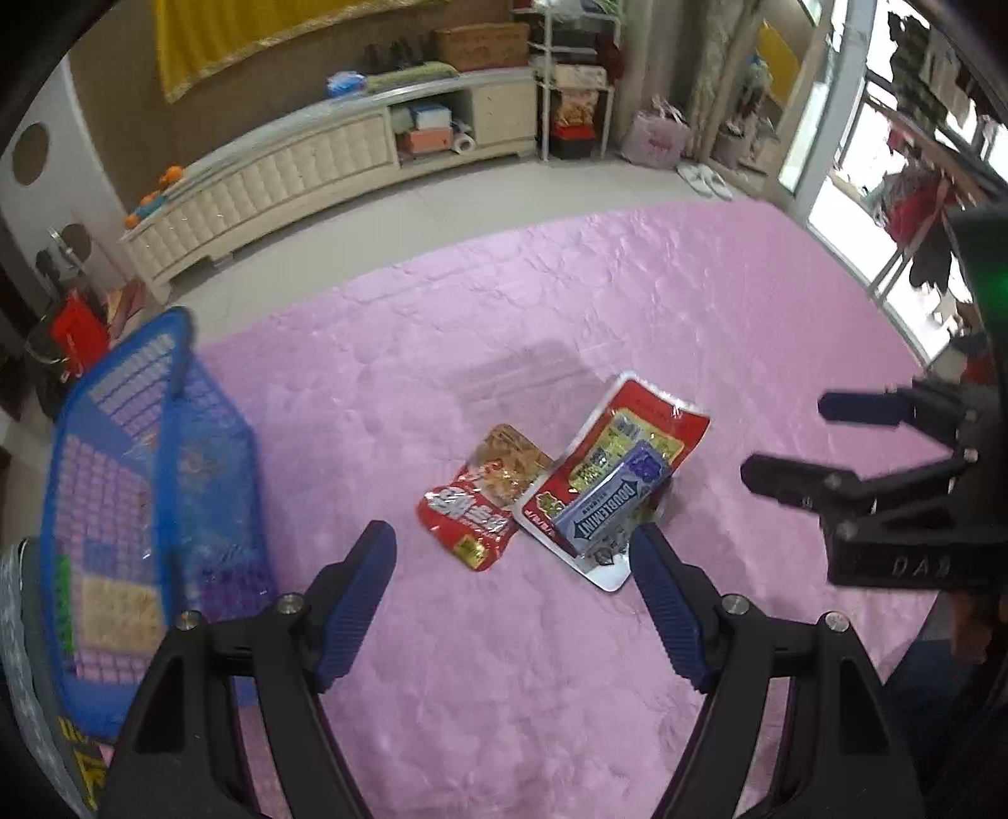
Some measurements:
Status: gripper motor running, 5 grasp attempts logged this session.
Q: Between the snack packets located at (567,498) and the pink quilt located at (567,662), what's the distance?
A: 0.104 m
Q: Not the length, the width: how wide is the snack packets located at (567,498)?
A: 0.071 m
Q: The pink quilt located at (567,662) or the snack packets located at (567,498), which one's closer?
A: the pink quilt
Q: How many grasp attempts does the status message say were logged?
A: 5 grasp attempts
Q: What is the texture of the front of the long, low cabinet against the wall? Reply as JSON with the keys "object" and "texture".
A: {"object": "cabinet front", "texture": "padded, tufted-looking"}
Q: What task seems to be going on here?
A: Picking up or sorting small packaged items
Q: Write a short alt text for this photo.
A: Black robotic grippers reach over a few colourful packets on a pink surface beside a blue plastic basket.
